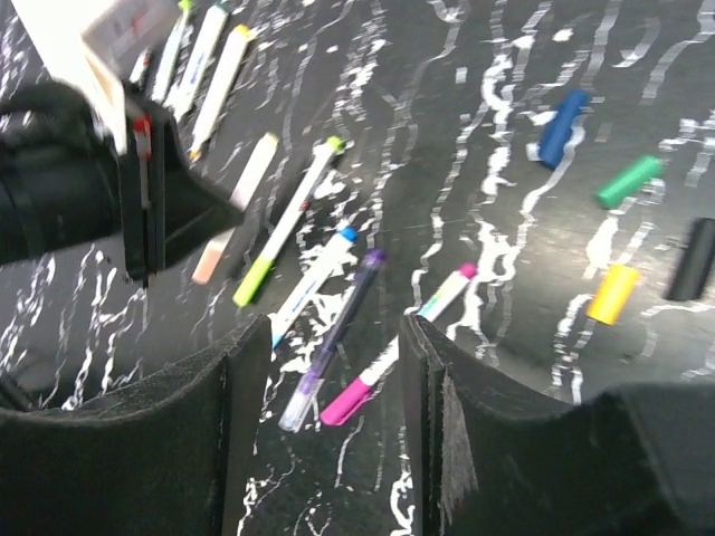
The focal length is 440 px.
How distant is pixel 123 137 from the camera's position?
189mm

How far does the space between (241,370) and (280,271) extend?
219 mm

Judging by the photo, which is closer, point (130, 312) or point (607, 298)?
point (607, 298)

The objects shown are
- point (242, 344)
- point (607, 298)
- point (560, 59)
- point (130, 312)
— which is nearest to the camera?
point (242, 344)

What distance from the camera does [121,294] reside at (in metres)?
0.41

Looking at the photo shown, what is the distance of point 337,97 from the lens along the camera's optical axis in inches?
12.33

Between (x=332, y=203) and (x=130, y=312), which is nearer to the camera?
(x=332, y=203)

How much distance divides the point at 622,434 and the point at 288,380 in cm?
29.8

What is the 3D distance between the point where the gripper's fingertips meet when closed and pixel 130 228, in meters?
0.13

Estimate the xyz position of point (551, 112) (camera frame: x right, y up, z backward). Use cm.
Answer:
(11.0, 9.1, -24.8)

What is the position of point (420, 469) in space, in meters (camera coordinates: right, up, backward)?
(0.017, -0.053, -0.119)

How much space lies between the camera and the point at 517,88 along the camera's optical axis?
25.7 centimetres

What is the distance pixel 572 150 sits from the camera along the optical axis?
0.24 metres

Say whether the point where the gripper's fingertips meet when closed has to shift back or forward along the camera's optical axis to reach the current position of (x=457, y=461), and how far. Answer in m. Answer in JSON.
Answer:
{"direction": "back", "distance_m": 0.071}

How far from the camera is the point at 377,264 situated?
0.942 ft

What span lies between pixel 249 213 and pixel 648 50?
273 mm

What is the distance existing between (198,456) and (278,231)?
9.75 inches

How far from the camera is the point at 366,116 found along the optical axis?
0.30 meters

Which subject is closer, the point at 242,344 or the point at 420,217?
the point at 242,344

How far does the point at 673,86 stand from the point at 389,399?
23.4 centimetres

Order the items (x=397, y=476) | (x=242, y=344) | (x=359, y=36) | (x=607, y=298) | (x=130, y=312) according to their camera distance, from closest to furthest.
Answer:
(x=242, y=344) < (x=607, y=298) < (x=397, y=476) < (x=359, y=36) < (x=130, y=312)

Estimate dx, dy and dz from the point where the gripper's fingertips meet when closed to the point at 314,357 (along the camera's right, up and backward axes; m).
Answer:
(-0.022, -0.043, -0.155)

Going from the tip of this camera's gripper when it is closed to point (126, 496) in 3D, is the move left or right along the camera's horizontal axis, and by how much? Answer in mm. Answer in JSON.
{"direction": "left", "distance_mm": 23}

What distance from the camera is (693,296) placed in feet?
0.68

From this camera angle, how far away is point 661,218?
0.22 m

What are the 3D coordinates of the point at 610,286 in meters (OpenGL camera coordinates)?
(0.129, -0.007, -0.222)

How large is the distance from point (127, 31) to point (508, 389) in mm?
187
